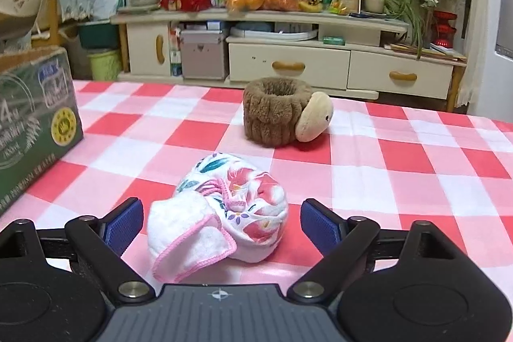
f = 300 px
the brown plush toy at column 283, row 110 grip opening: 8.0 cm.
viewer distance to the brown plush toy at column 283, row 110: 25.0 cm.
